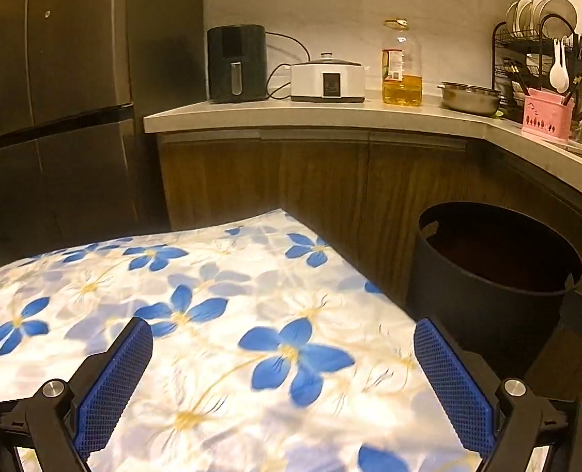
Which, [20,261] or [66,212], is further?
[66,212]

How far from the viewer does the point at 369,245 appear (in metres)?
0.965

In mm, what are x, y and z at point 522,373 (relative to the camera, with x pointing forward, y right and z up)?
(289, 284, -168)

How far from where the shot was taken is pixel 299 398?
23.1 cm

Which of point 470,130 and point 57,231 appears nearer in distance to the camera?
point 470,130

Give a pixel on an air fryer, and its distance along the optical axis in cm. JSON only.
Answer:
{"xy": [235, 64], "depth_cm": 98.7}

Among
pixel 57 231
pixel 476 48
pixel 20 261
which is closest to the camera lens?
pixel 20 261

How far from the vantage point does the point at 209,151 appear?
34.24 inches

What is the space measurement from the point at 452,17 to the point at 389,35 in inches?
16.82

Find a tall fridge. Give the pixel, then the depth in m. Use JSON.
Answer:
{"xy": [77, 67], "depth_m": 0.633}

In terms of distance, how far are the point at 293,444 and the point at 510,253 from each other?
0.407 meters

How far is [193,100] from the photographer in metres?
1.157

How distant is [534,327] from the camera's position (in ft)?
0.773

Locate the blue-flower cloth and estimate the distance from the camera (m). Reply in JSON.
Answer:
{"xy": [208, 309], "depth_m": 0.323}

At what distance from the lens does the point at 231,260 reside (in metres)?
0.443

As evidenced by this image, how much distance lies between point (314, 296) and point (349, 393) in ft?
0.475

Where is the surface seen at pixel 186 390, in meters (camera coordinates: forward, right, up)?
(0.231, -0.085, -0.127)

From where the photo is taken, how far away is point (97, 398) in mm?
66

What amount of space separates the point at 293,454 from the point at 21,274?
18.61 inches

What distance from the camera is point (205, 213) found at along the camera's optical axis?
96.1 cm
